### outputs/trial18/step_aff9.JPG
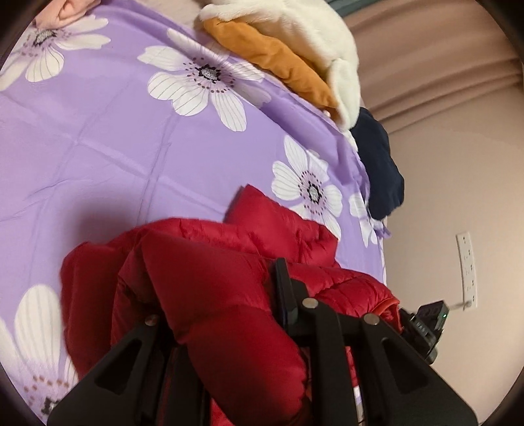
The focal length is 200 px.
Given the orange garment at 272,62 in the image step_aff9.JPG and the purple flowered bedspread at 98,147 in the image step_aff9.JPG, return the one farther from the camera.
The orange garment is further away.
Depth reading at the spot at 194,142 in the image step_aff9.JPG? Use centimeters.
It's 22.9 cm away.
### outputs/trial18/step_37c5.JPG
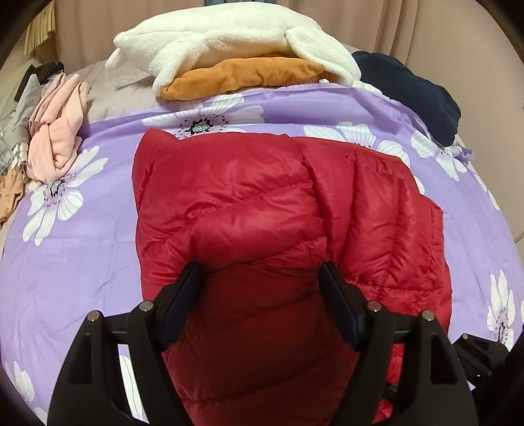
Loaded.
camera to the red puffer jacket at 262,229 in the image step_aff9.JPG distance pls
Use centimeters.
Maybe 22.7 cm.
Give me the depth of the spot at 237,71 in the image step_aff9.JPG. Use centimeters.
Roughly 27.6 cm.
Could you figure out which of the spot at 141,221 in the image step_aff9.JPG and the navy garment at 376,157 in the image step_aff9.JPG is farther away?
The navy garment at 376,157 in the image step_aff9.JPG.
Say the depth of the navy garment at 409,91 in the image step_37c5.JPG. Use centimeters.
Around 31.8 cm.
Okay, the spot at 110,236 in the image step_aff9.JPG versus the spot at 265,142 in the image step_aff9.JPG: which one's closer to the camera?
Closer: the spot at 110,236 in the image step_aff9.JPG
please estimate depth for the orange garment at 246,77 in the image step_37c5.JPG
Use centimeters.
That's 29.3 cm.
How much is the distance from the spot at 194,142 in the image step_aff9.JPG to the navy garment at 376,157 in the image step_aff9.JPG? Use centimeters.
About 49.7 cm apart.
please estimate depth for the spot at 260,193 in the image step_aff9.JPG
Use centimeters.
Maybe 25.0 cm.
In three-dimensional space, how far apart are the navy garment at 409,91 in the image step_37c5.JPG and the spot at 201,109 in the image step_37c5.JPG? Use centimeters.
47.5 cm
